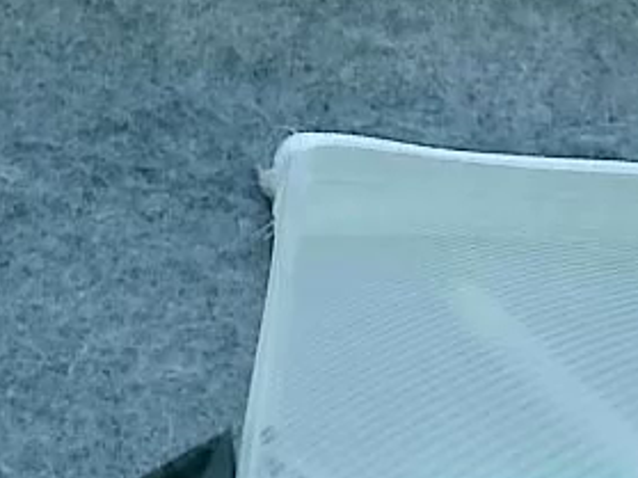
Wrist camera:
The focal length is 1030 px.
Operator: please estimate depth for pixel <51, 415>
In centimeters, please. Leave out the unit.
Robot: 27.4
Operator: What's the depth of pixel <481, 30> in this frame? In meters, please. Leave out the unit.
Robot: 0.296
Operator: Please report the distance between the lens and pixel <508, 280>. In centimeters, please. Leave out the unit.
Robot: 26.8
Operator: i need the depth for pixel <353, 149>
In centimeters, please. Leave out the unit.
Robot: 28.4
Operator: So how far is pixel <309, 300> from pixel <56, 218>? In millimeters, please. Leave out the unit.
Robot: 76
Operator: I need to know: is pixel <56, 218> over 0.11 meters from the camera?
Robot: yes
